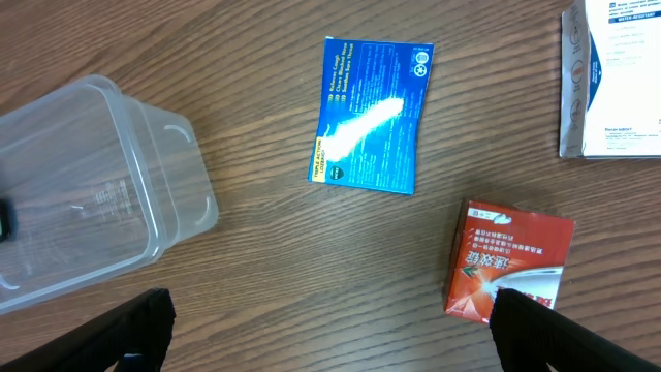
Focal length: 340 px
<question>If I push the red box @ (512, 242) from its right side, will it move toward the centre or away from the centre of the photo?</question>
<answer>toward the centre</answer>
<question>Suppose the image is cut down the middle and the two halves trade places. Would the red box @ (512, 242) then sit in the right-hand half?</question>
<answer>no</answer>
